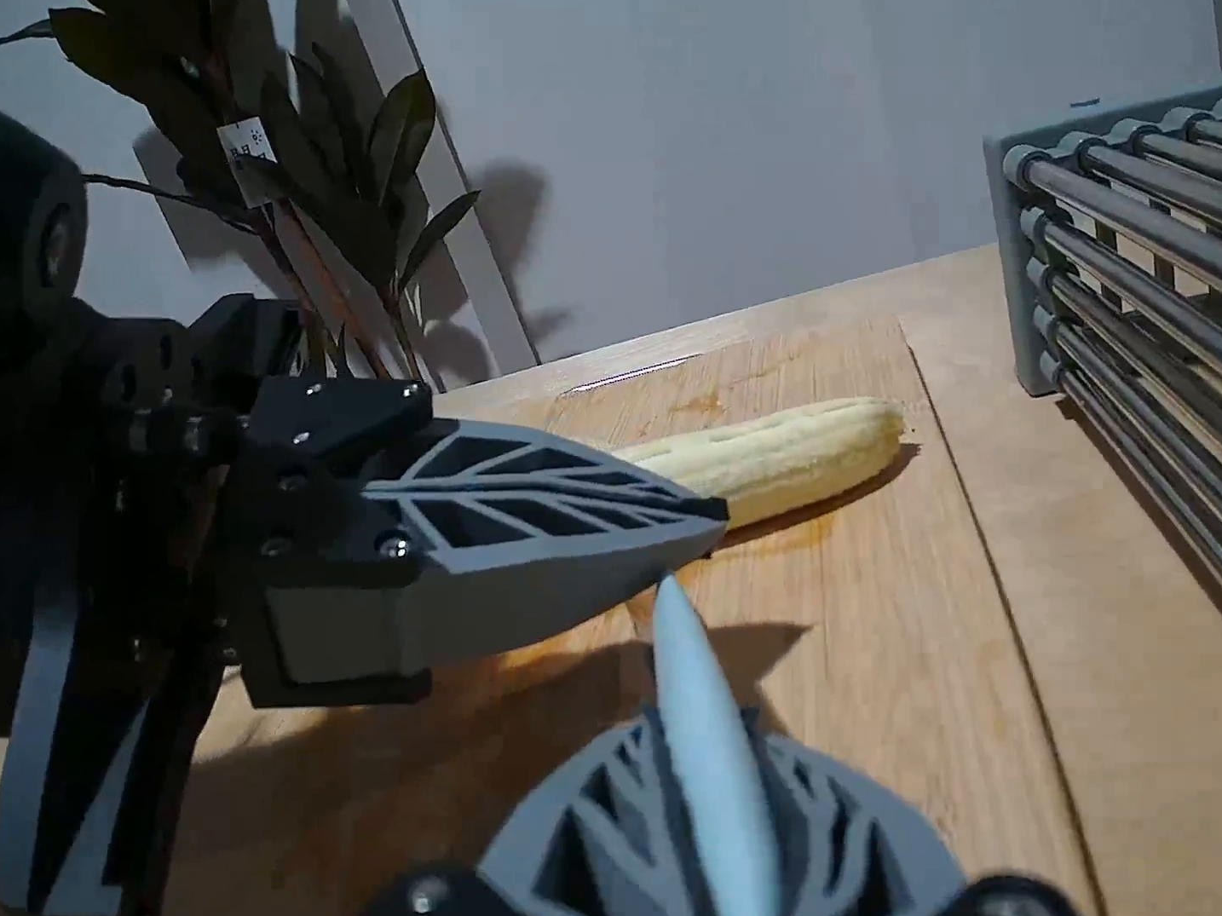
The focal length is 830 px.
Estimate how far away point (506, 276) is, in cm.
162.0
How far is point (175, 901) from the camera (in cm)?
16.8
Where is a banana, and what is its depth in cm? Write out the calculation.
Pixel: (791, 458)
Edge pixels: (756, 418), (777, 514)
Size in pixels = √((777 − 756)² + (514 − 418)²) = 98 px
Real size ≈ 2.7 cm
Depth = focal length × real size ÷ size in pixels = 830 × 2.7 ÷ 98 = 22.9 cm
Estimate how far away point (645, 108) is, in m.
1.45
